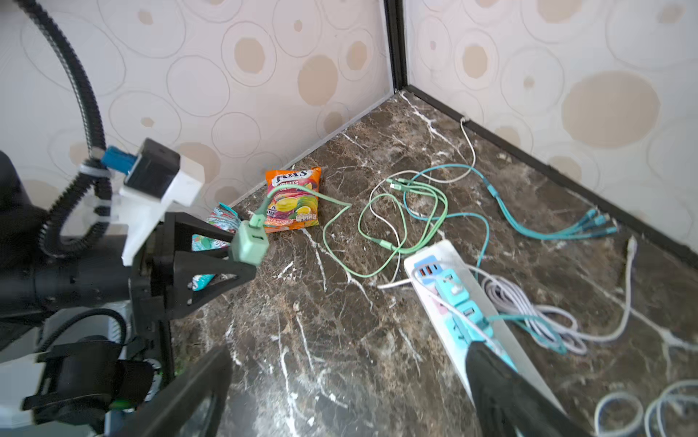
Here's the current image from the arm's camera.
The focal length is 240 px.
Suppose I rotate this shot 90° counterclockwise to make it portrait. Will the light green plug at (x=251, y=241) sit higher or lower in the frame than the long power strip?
Lower.
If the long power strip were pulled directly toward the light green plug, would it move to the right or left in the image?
Left.
